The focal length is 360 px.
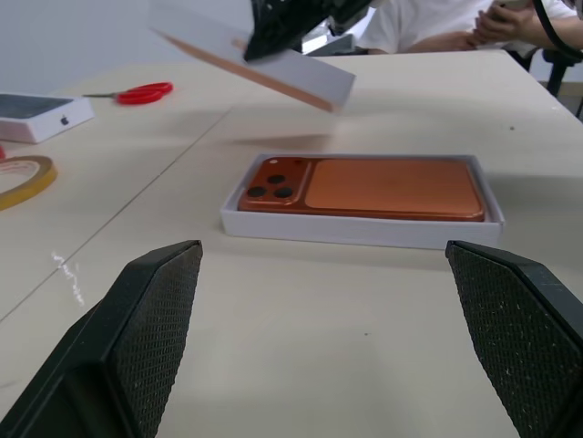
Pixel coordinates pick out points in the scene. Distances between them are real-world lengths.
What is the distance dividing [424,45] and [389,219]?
985 mm

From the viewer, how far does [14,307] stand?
0.694ft

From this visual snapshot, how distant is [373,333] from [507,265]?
10.6 centimetres

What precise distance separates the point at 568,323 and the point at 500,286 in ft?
0.057

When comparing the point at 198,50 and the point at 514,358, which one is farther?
the point at 198,50

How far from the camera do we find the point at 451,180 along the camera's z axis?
249 millimetres

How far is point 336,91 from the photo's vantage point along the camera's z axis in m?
0.306

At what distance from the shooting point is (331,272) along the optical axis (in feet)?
0.697

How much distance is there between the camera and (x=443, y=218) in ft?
0.714

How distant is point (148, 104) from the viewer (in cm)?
54.0

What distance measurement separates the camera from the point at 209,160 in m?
0.356

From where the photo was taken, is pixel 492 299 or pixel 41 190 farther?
pixel 41 190

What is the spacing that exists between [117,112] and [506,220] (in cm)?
51.0

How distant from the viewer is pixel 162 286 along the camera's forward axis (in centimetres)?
7.5

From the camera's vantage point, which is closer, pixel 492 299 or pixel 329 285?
pixel 492 299

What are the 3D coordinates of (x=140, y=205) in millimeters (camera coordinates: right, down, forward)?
(-124, -12, 295)

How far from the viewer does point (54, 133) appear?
1.504 ft

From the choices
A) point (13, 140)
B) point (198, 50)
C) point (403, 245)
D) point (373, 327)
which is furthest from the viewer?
point (13, 140)

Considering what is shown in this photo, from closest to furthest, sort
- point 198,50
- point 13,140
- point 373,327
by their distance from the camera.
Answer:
point 373,327, point 198,50, point 13,140

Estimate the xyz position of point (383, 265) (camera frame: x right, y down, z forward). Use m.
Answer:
(0.054, 0.027, 0.214)

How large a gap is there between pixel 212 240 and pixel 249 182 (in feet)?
0.186

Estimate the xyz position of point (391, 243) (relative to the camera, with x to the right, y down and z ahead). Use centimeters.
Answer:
(6.3, 1.4, 22.7)

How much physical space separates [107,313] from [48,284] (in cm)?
20.5
